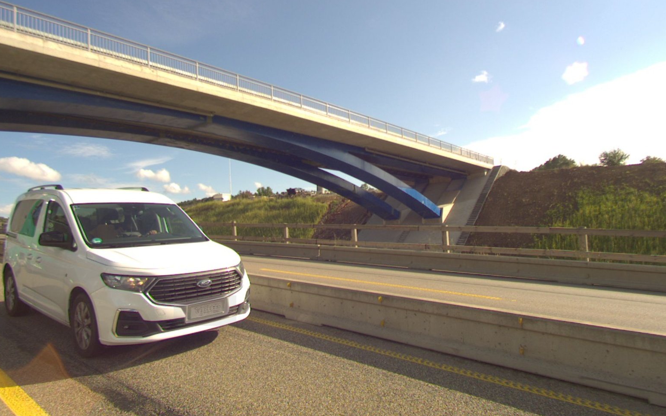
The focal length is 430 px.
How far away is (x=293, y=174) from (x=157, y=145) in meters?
12.3

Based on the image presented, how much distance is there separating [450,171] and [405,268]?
37.4 m

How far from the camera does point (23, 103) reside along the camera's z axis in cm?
1754

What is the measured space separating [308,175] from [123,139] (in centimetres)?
1589

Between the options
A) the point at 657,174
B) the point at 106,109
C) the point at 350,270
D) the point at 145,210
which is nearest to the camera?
the point at 145,210

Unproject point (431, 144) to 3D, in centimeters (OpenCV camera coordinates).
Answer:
(928, -586, 4044)

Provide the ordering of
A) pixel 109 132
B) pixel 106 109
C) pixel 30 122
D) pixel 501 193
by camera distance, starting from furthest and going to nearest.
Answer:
pixel 501 193 > pixel 109 132 > pixel 30 122 > pixel 106 109

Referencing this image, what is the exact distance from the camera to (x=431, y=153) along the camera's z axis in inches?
1564

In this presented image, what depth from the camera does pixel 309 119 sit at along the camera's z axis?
26759 millimetres

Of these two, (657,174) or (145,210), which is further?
(657,174)

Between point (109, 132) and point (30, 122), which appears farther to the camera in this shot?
point (109, 132)

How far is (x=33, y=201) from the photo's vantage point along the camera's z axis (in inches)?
229

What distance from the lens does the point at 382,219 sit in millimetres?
50181

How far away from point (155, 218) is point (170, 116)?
1724 cm

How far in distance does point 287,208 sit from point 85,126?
145ft

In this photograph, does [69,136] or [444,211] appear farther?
[444,211]

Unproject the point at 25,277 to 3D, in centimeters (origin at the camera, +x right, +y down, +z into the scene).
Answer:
(-396, 87, 545)

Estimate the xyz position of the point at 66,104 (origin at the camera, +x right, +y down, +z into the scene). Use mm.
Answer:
(-11594, -4383, 18383)

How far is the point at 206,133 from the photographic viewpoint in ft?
85.4

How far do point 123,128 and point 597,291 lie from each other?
24.6m

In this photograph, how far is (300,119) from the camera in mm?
26120

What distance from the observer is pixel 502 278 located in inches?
415

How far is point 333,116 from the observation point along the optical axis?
95.1ft
